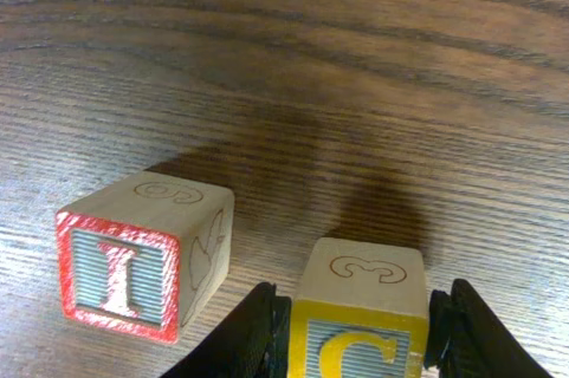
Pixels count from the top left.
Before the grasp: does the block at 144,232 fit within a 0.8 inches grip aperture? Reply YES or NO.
NO
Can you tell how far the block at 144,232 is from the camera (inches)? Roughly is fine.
3 inches
